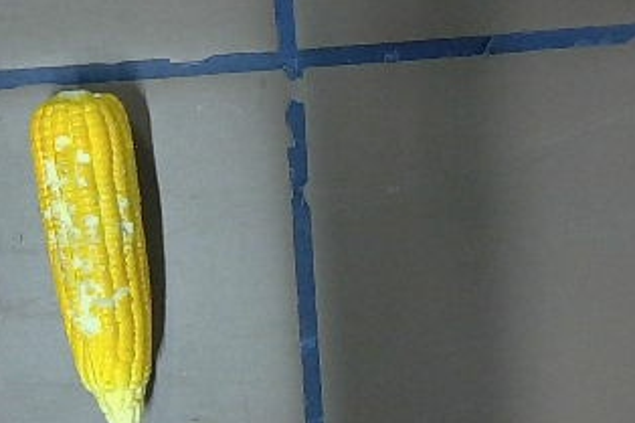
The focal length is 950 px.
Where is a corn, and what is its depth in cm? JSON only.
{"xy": [81, 142], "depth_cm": 44.4}
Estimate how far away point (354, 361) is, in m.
0.511
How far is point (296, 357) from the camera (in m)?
0.510
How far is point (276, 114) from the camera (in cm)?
48.6
